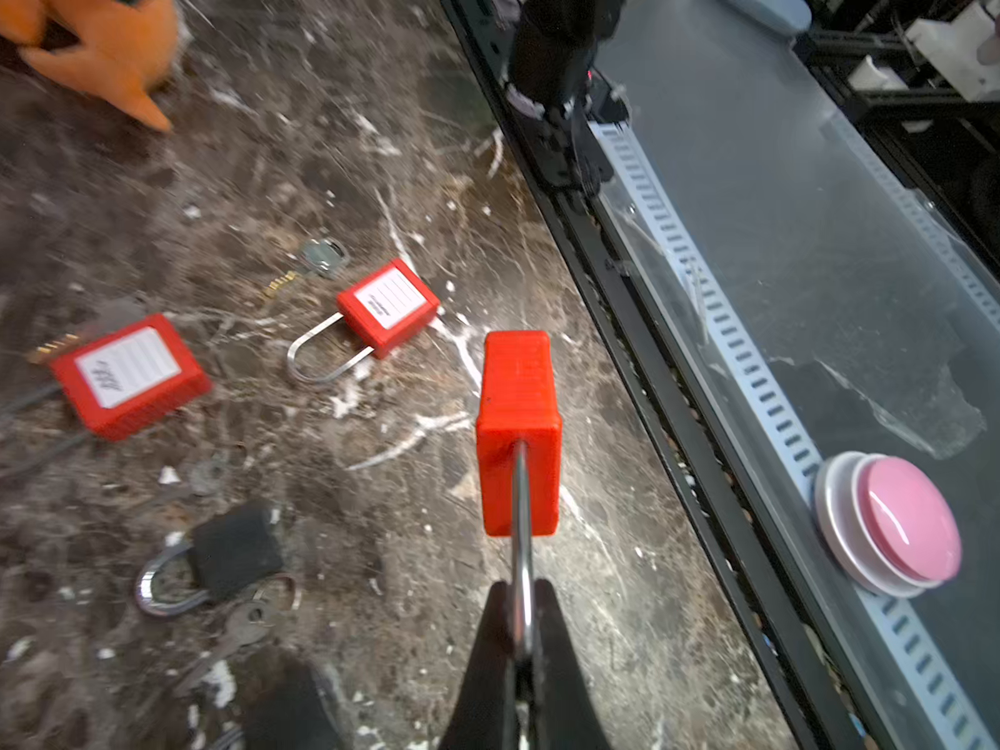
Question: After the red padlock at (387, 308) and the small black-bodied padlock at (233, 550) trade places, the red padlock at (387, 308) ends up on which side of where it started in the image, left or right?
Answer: left

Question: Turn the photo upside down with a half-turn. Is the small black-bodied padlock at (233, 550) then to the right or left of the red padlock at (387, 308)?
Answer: right

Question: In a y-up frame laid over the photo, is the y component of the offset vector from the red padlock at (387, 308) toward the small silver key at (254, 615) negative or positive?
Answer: negative

